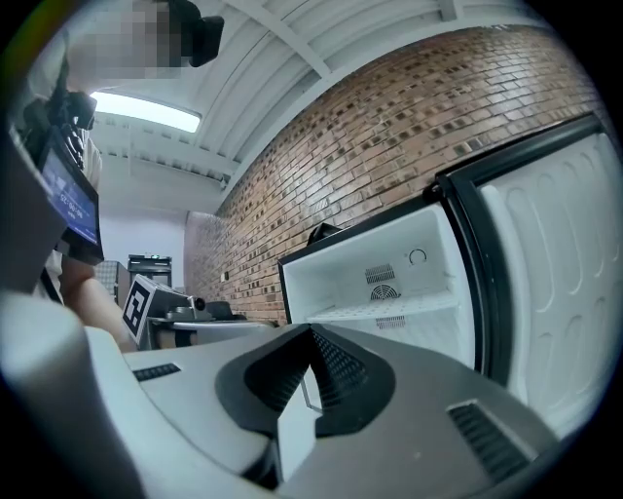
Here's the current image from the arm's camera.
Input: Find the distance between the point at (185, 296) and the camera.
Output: 0.17 meters
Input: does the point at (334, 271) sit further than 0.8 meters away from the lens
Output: No
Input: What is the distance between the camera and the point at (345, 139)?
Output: 0.68 meters
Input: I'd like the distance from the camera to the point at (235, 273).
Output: 1.43 meters
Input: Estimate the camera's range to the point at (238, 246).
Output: 1.42 meters
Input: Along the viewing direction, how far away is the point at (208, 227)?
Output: 2.36 meters
